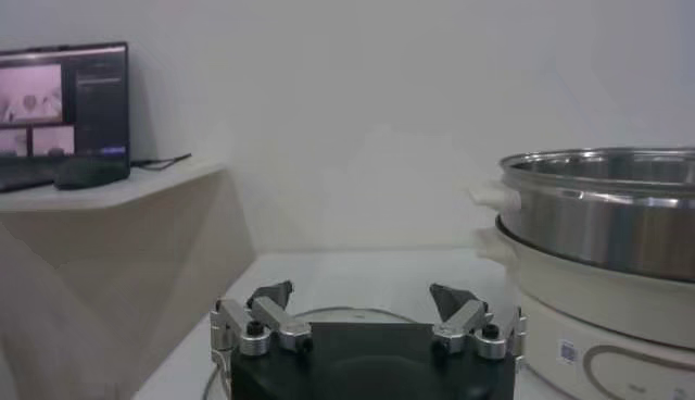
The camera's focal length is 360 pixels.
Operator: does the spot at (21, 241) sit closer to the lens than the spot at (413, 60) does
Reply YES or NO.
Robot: NO
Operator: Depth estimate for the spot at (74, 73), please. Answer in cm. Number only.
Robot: 74.7
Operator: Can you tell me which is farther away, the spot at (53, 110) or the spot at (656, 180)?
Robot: spot at (53, 110)
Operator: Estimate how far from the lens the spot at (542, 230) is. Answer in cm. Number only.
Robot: 34.9
